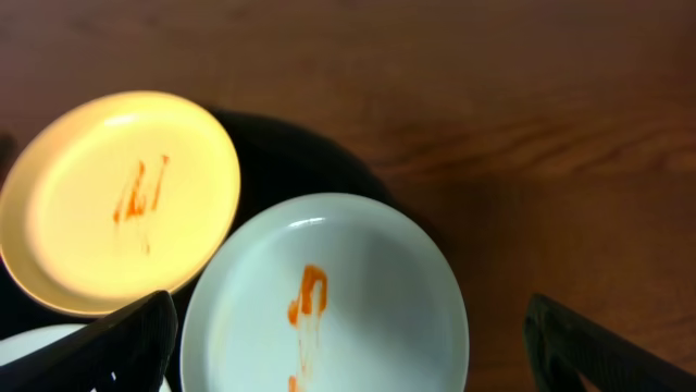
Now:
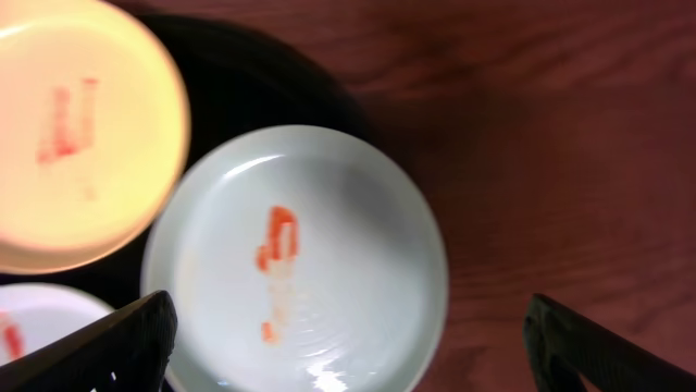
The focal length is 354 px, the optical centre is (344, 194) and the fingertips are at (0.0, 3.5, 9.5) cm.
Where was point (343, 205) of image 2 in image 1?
[370, 266]
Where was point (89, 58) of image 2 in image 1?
[169, 140]
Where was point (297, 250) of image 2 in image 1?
[326, 306]
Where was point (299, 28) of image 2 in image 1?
[335, 126]
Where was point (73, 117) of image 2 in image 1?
[145, 185]
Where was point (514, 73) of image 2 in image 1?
[520, 161]
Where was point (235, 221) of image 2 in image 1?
[272, 277]
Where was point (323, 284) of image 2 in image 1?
[349, 340]
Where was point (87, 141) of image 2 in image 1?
[155, 204]
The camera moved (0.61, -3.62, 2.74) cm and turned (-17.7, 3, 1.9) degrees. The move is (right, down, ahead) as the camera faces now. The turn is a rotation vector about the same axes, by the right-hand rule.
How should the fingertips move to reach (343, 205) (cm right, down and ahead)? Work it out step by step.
Match in image 1: (370, 266)
Lens distortion: small
Without the rotation = (370, 266) rotated by (17.7, -3, -1.9) degrees = (352, 155)
Parallax in y = 155 - 205 = -50 px
Pixels from centre = 155 - 194 = -39 px
Depth = (focal length * move down - pixels from centre * move ahead) / parallax = (354 * (-3.62) - (-39) * 2.74) / (-50) = (-1281.48 - (-106.86)) / (-50) = -1174.62 / (-50) = 23.5 cm
Right of the camera = (x - centre x) * depth / focal length = (343 - 344) * 23.5 / 354 = -0.1 cm
Down from the camera = (y - centre y) * depth / focal length = (205 - 194) * 23.5 / 354 = 0.7 cm
Offset = (right, down, depth) - fingertips = (-0.1, 0.7, 23.5) - (0.0, 3.5, 9.5) = (-0.1, -2.8, 14.0) cm
Between the fingers? no
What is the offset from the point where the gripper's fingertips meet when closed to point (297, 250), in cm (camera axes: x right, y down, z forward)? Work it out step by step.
Match in image 1: (326, 306)
Lens distortion: small
Without the rotation = (326, 306) rotated by (17.7, -3, -1.9) degrees = (310, 194)
Parallax in y = 194 - 250 = -56 px
Pixels from centre = 194 - 194 = 0 px
Depth = (focal length * move down - pixels from centre * move ahead) / parallax = (354 * (-3.62) - 0 * 2.74) / (-56) = (-1281.48 - 0) / (-56) = -1281.48 / (-56) = 22.9 cm
Right of the camera = (x - centre x) * depth / focal length = (297 - 344) * 22.9 / 354 = -3.0 cm
Down from the camera = (y - centre y) * depth / focal length = (250 - 194) * 22.9 / 354 = 3.6 cm
Offset = (right, down, depth) - fingertips = (-3.0, 3.6, 22.9) - (0.0, 3.5, 9.5) = (-3.0, 0.1, 13.4) cm
Between the fingers? no
